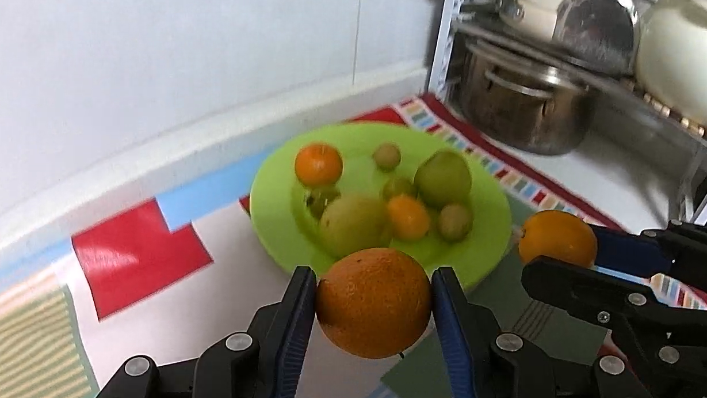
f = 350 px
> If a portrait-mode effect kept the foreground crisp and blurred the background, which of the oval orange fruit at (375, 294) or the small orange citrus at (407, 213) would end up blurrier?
the small orange citrus
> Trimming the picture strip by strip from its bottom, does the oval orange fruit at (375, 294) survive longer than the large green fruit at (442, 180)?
no
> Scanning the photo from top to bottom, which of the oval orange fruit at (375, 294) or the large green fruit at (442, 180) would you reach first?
the large green fruit
